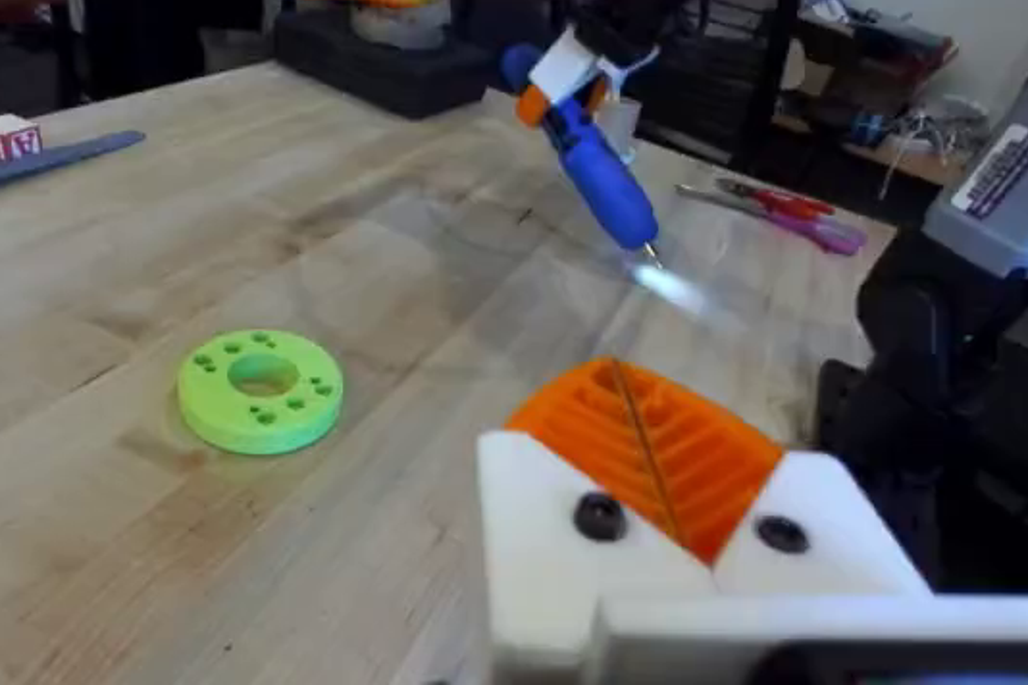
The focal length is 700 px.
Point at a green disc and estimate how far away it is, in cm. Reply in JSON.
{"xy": [260, 380], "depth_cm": 40.6}
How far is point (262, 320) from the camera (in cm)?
45.8
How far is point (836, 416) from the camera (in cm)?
45.9
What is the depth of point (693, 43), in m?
1.63
